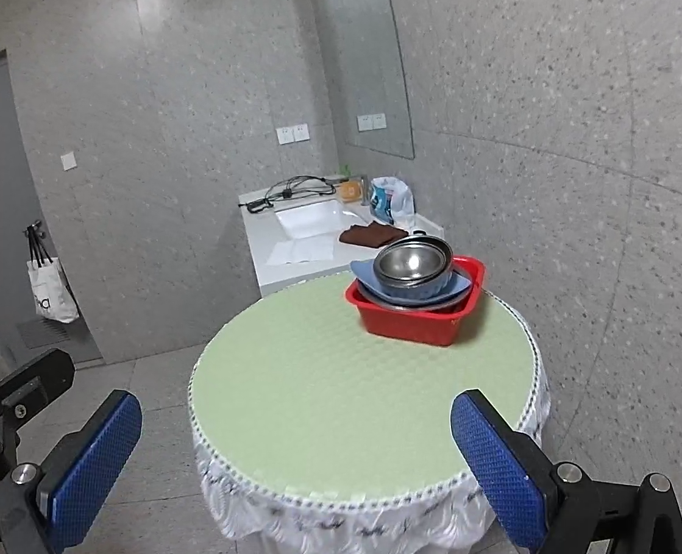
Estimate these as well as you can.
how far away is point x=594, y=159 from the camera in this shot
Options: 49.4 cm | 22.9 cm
49.4 cm

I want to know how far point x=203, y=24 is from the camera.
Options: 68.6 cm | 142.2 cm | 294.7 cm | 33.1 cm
142.2 cm

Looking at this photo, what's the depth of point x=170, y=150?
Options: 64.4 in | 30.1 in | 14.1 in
64.4 in

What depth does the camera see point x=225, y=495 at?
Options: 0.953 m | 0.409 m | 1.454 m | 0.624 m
0.409 m

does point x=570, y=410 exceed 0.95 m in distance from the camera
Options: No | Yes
No

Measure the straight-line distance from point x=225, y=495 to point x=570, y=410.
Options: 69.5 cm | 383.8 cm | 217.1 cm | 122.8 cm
69.5 cm

